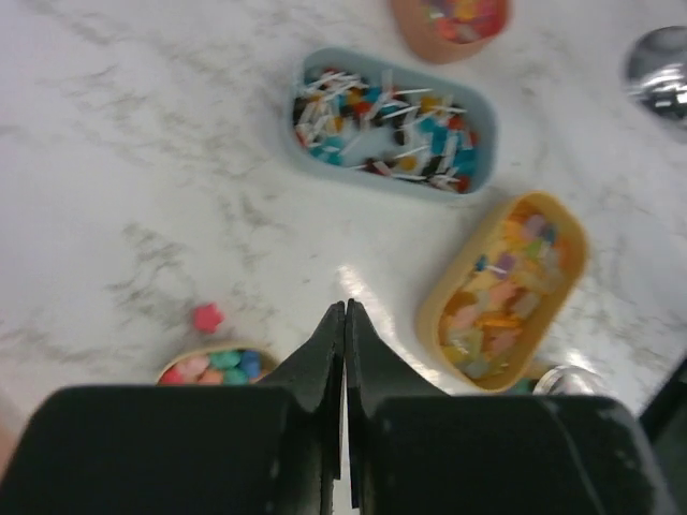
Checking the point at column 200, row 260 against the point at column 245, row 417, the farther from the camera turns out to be the point at column 200, row 260.
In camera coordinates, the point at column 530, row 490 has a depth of 2.9 cm.
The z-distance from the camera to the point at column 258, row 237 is 35.5 cm.
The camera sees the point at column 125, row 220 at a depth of 32.5 cm.
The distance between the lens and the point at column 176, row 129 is 34.0 cm.
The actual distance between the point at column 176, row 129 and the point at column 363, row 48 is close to 18.5 cm.
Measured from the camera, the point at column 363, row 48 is 38.9 cm away.
